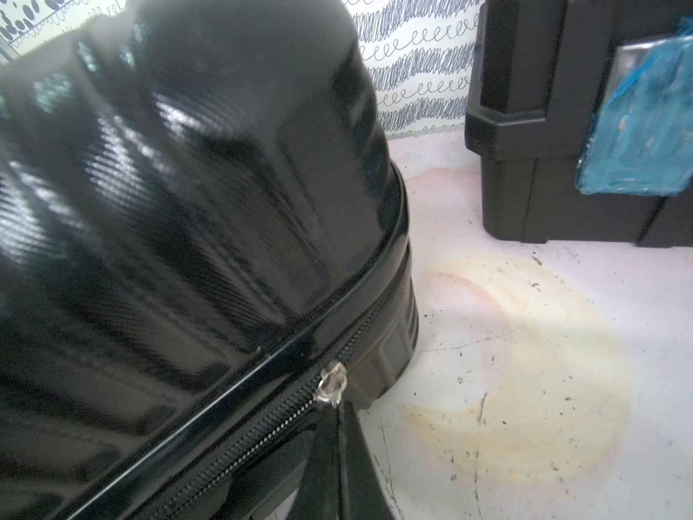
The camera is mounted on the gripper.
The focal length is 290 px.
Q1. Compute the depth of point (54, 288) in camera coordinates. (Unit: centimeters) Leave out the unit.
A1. 5.9

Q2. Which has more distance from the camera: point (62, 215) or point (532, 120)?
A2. point (532, 120)

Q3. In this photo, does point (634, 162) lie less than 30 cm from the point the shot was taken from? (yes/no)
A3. Yes

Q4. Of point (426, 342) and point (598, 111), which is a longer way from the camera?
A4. point (426, 342)

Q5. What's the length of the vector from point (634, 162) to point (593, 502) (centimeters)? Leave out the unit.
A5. 16.0

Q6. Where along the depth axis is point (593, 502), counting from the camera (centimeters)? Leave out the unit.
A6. 15.2

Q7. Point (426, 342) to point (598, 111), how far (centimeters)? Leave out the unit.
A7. 15.8

